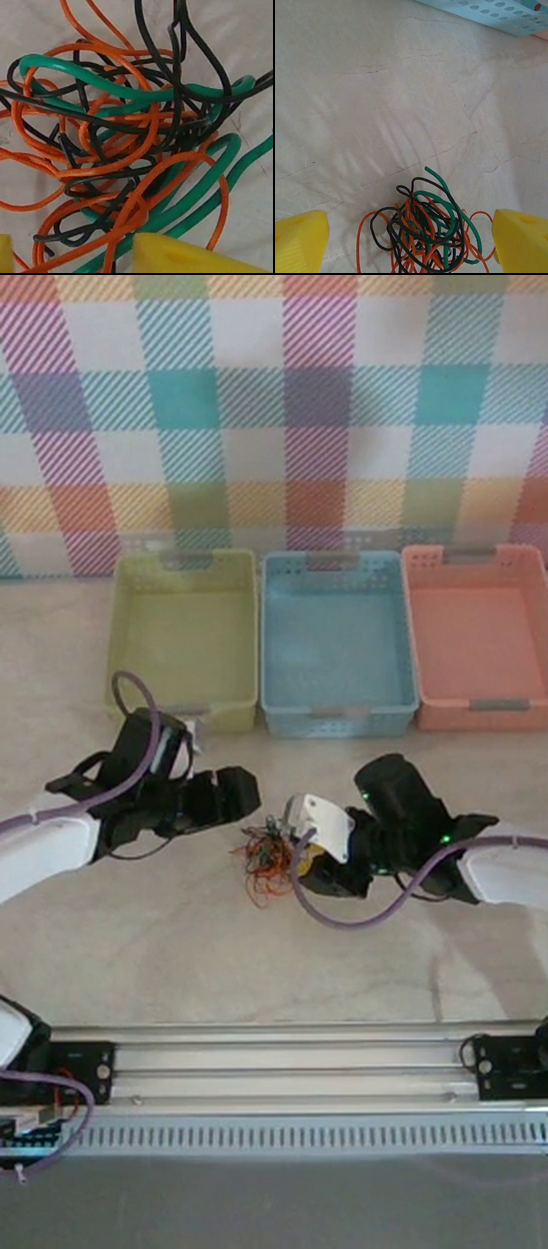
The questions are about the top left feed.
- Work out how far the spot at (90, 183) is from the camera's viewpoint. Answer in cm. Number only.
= 14.3
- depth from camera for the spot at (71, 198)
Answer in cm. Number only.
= 15.5
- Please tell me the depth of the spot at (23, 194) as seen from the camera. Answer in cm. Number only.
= 15.4
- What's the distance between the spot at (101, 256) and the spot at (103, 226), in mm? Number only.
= 10
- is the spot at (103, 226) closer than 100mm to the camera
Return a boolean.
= False
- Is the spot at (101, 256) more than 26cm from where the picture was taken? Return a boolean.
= False
